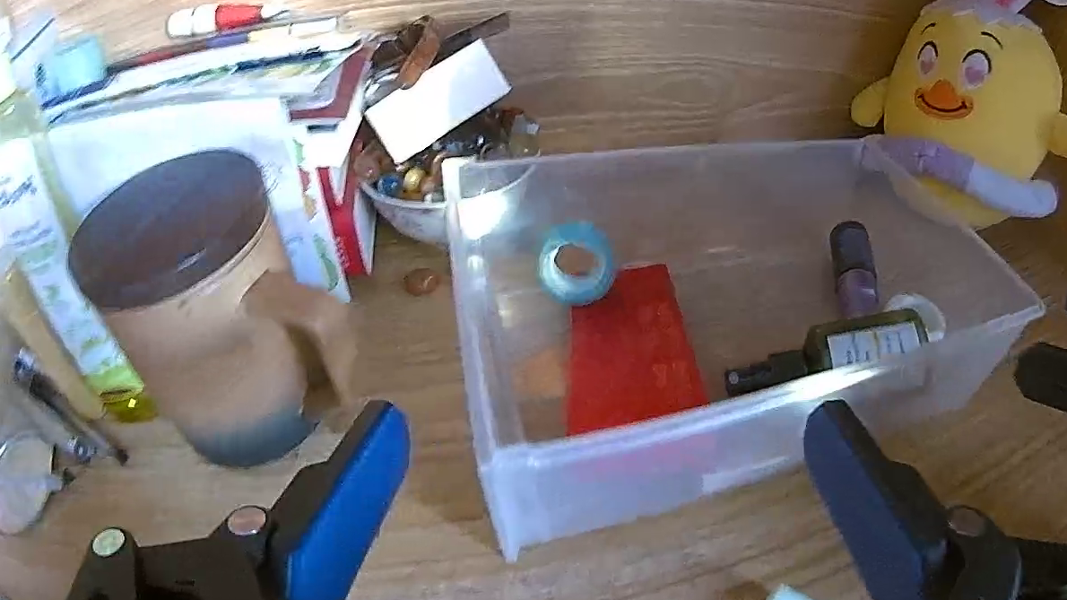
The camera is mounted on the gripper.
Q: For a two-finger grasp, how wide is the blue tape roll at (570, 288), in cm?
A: 4 centimeters
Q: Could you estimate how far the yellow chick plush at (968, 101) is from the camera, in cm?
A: 31 centimeters
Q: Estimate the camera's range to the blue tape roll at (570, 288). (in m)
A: 0.26 meters
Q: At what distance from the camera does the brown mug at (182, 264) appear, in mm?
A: 134 millimeters
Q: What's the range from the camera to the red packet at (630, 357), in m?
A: 0.24 meters
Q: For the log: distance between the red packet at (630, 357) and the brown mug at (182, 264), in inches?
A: 7 inches
